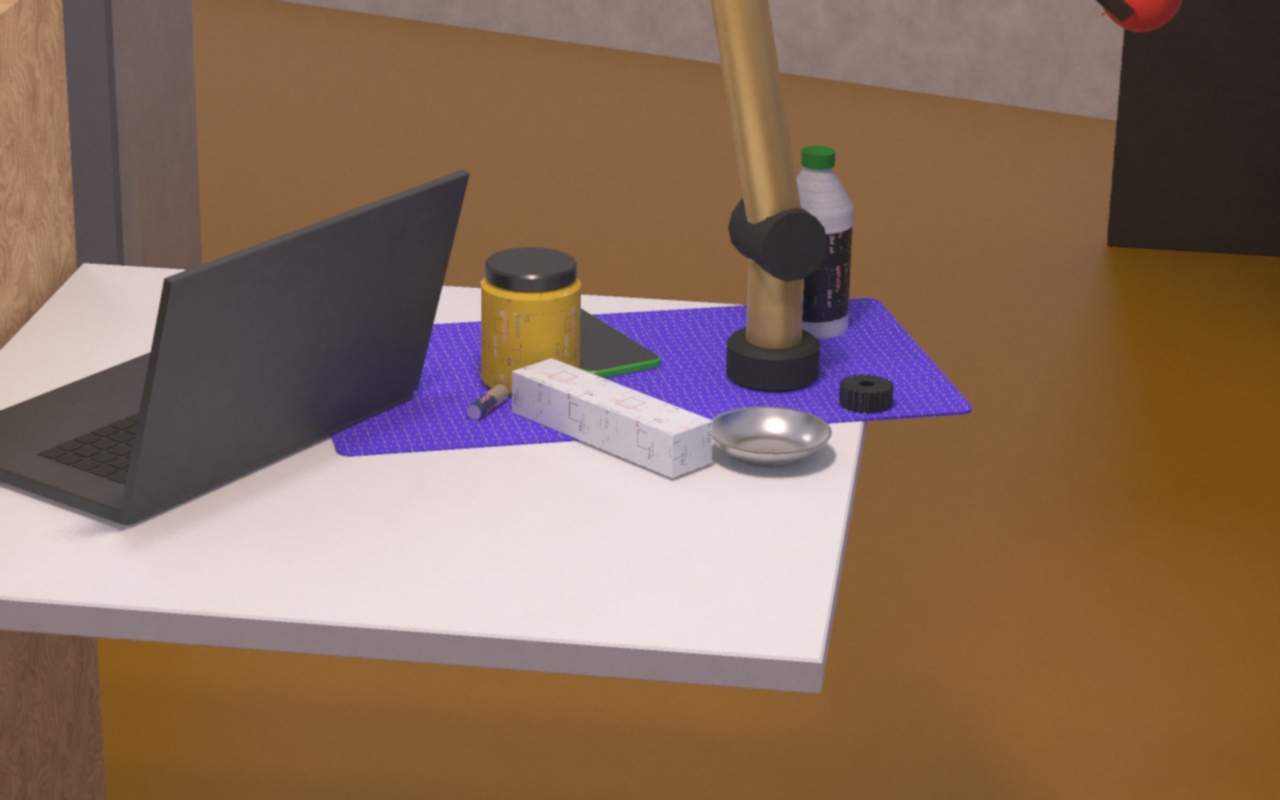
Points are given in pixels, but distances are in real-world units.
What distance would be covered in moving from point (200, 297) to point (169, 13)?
6.021 feet

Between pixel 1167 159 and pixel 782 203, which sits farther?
pixel 1167 159

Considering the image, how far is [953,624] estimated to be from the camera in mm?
3654

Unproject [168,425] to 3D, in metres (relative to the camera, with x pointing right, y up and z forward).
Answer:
(-0.351, -0.019, 2.200)

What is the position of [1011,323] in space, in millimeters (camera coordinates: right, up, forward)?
(586, 121, 4664)

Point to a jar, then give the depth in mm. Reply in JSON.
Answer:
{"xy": [528, 312], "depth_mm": 2446}

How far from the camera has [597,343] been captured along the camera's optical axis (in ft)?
8.470

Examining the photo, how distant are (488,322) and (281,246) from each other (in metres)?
0.305

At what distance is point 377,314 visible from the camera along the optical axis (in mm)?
2361

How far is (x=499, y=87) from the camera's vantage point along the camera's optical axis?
587.9 cm

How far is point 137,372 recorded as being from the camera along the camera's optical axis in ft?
8.158

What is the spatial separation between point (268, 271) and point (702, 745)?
4.241 feet

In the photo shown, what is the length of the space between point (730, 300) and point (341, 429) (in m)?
2.375

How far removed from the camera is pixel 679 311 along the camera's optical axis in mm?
2685

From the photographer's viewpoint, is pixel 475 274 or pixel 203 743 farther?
pixel 475 274

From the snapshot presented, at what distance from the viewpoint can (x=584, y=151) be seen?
5.484m

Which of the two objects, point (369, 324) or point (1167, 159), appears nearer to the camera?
point (369, 324)

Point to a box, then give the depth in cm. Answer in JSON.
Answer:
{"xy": [612, 417], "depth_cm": 236.0}

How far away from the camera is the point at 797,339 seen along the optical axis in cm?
251.1
